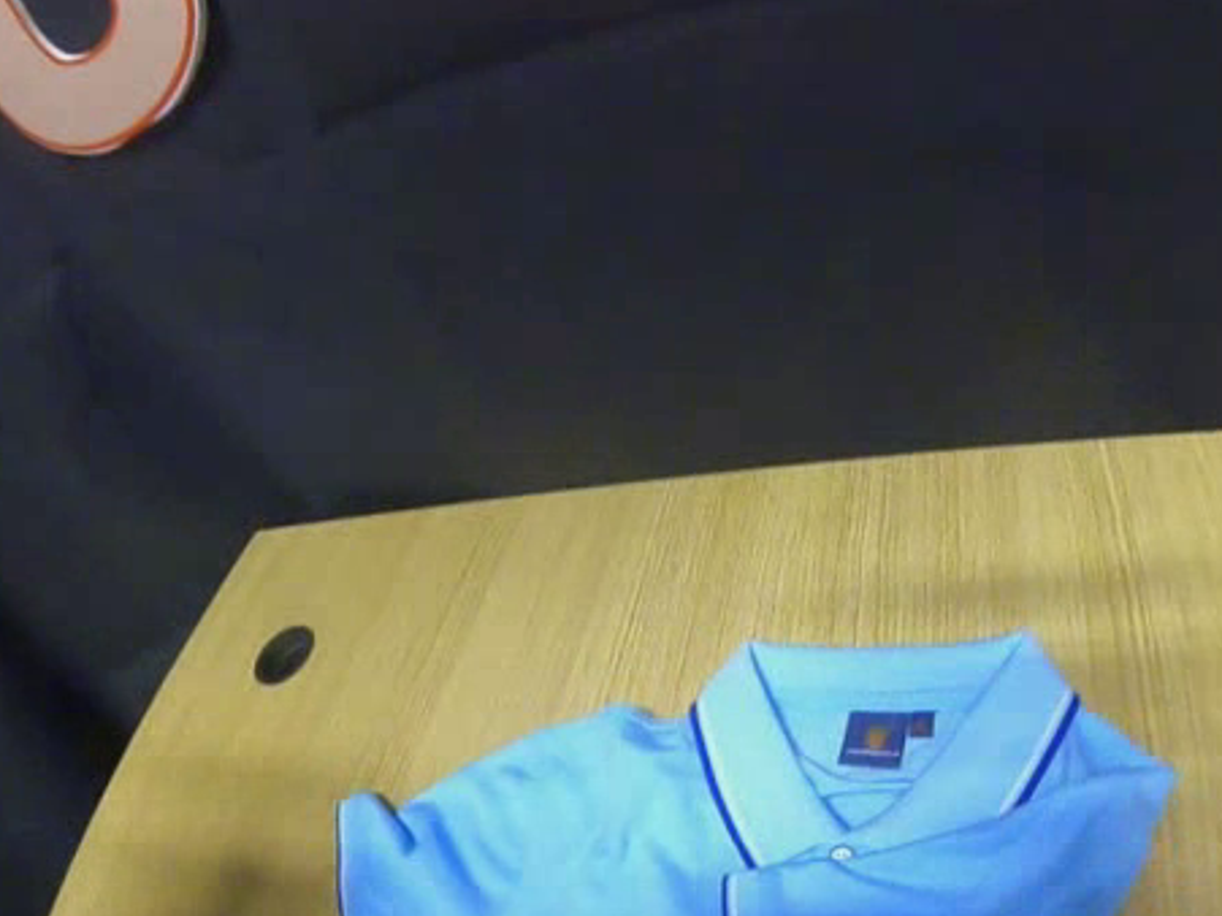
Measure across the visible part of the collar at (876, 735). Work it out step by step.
Actual size ≈ 16.9 cm
Edge pixels: (706, 762), (1076, 704)
Apparent size = sqrt((1076 - 706)^2 + (762 - 704)^2) = 375 px
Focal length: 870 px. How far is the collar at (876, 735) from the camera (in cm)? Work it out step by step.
Depth = focal length * actual size / apparent size = 870 * 16.9 / 375 = 39.2 cm
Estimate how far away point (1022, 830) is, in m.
0.316
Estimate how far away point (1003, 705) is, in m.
0.368
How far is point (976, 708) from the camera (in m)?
0.373
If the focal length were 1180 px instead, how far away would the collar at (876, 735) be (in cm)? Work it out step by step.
Depth = focal length * actual size / apparent size = 1180 * 16.9 / 375 = 53.2 cm
